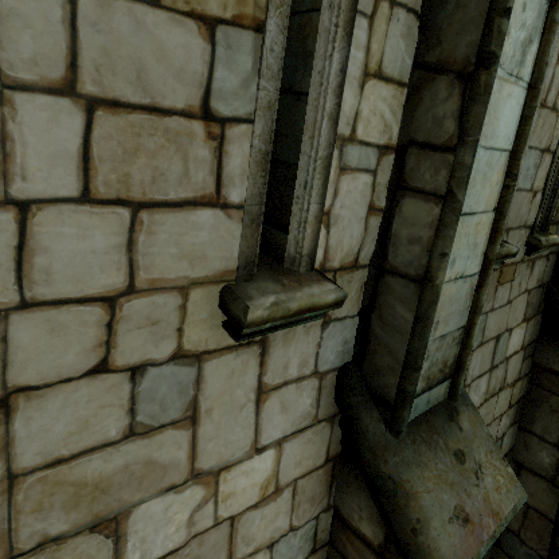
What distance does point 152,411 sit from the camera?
1.48 meters

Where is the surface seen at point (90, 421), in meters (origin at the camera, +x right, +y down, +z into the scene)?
(-0.56, 0.41, 1.35)

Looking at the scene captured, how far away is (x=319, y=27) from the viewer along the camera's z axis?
55.3 inches

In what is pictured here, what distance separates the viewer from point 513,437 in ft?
15.0

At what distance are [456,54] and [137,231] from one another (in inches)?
53.8

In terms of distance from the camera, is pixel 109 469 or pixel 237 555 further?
pixel 237 555

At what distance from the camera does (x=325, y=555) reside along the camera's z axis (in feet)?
8.34

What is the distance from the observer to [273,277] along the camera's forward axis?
1.62m

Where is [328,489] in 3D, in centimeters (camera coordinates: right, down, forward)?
(26, 109, 238)

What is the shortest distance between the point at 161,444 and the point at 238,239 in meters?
0.75

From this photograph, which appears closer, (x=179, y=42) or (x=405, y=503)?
(x=179, y=42)

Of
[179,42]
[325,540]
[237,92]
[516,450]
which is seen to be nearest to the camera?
[179,42]

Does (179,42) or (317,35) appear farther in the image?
(317,35)

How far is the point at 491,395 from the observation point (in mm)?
3763

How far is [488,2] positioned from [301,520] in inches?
96.3

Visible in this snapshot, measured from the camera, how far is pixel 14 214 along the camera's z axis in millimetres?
998

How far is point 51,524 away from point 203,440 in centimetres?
51

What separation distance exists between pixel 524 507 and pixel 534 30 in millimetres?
4749

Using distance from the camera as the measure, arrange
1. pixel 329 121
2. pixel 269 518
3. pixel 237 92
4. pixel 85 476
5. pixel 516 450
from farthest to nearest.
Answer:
1. pixel 516 450
2. pixel 269 518
3. pixel 329 121
4. pixel 85 476
5. pixel 237 92

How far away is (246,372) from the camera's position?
173 cm

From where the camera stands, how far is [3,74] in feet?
2.94

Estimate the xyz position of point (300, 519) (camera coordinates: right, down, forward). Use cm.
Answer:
(11, 117, 227)

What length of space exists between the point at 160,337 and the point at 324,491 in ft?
4.77
